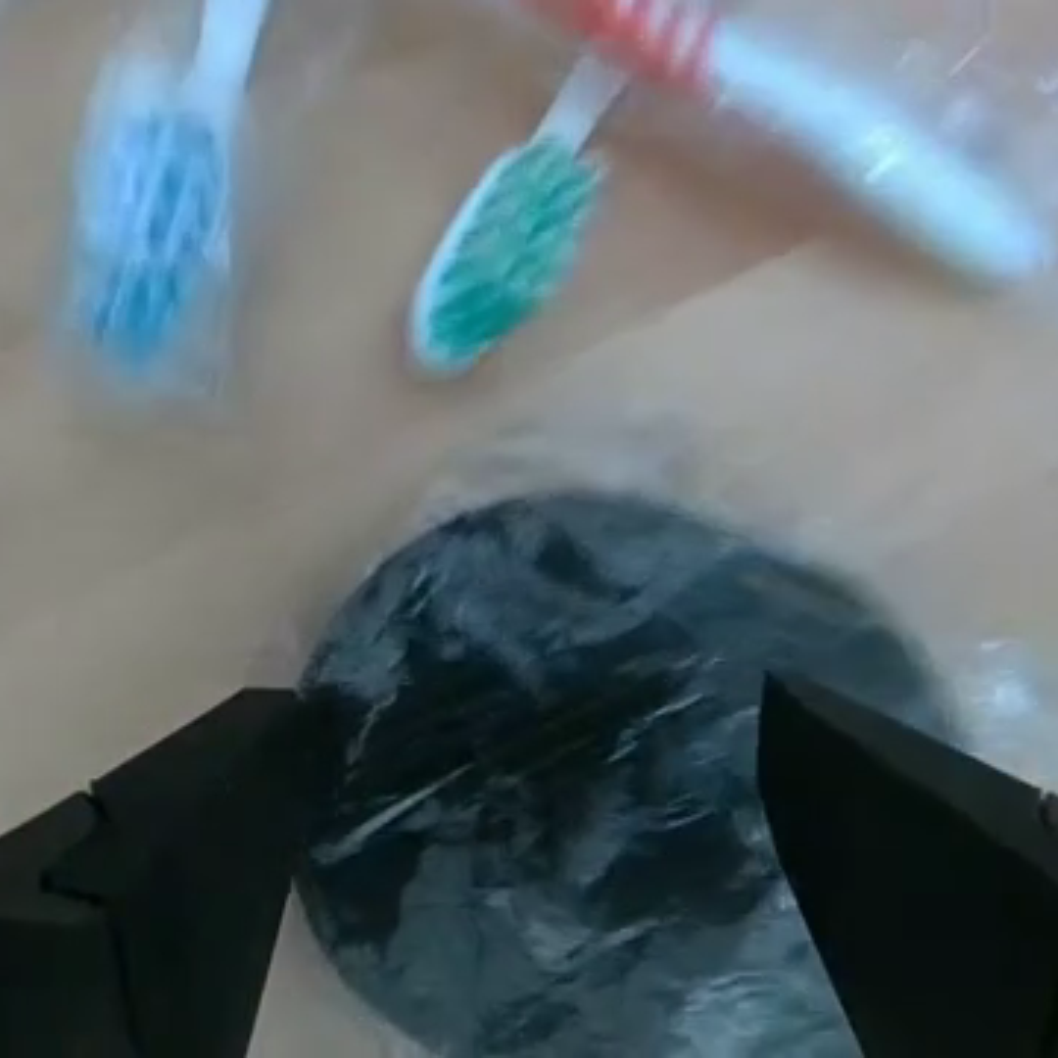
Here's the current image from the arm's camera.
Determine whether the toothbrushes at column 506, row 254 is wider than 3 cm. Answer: no
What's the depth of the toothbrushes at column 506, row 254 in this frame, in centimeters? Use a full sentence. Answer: The z-distance from the camera to the toothbrushes at column 506, row 254 is 12.3 cm.
